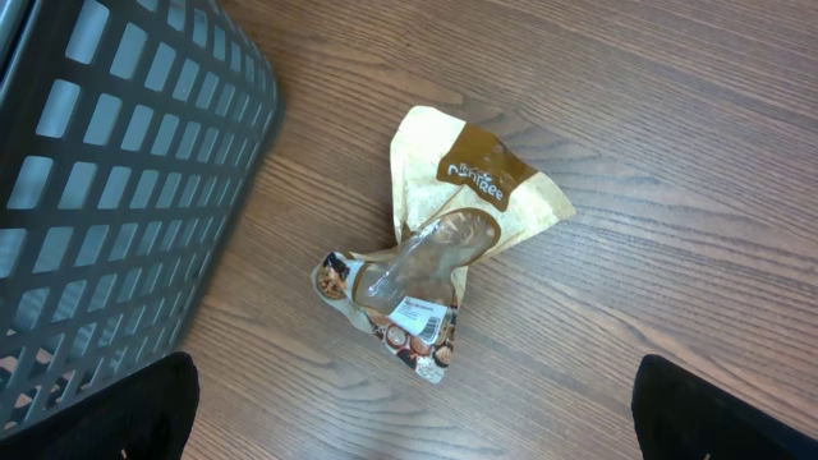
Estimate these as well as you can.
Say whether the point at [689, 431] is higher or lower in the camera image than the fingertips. lower
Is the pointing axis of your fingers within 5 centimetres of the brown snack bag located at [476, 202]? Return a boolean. false
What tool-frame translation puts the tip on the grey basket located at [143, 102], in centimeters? left 15.3 centimetres, up 3.5 centimetres and forward 17.4 centimetres
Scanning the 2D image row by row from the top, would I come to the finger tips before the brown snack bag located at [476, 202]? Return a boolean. false
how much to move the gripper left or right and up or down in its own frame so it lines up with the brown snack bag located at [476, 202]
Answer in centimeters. right 5.1 centimetres and down 5.1 centimetres
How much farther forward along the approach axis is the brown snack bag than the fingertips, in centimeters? 23.4 centimetres
